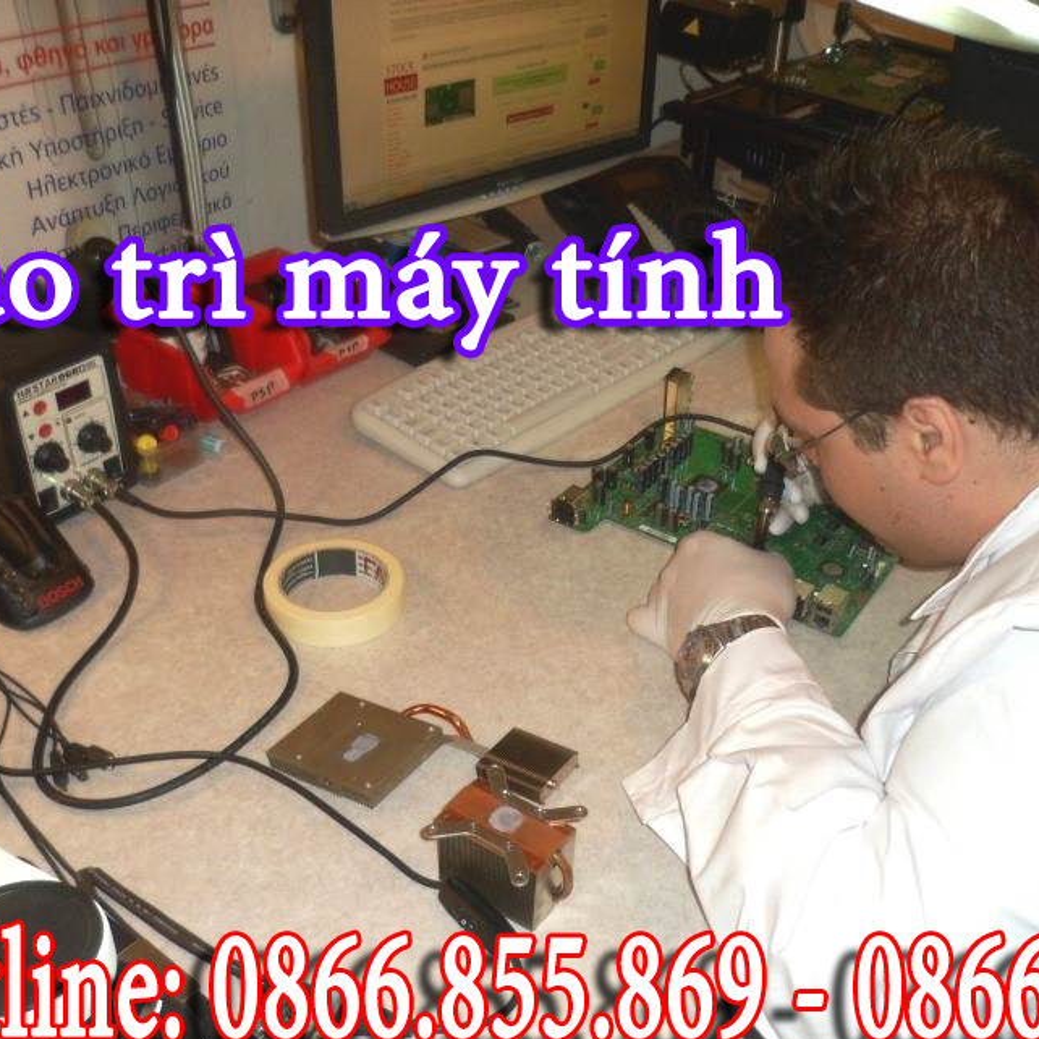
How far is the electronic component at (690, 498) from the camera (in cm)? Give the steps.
Endpoints: (594, 468), (881, 585)
Physical span ≈ 25.8 cm
Span in pixels = √((881 − 594)² + (585 − 468)²) = 310 px
Focal length ≈ 1240 px
Distance from the camera = focal length × physical span ÷ span in pixels = 1240 × 25.8 ÷ 310 = 103.2 cm
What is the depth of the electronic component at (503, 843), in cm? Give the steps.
Endpoints: (506, 732), (506, 930)
Physical span ≈ 11.4 cm
Span in pixels = 930 − 732 = 198 px
Distance from the camera = focal length × physical span ÷ span in pixels = 1240 × 11.4 ÷ 198 = 71.4 cm
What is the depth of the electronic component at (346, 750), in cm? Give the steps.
Endpoints: (267, 757), (446, 736)
Physical span ≈ 11.4 cm
Span in pixels = √((446 − 267)² + (757 − 736)²) = 180 px
Distance from the camera = focal length × physical span ÷ span in pixels = 1240 × 11.4 ÷ 180 = 78.5 cm
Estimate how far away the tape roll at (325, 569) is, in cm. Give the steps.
Endpoints: (263, 593), (404, 593)
Physical span ≈ 10.1 cm
Span in pixels = 404 − 263 = 141 px
Distance from the camera = focal length × physical span ÷ span in pixels = 1240 × 10.1 ÷ 141 = 88.8 cm
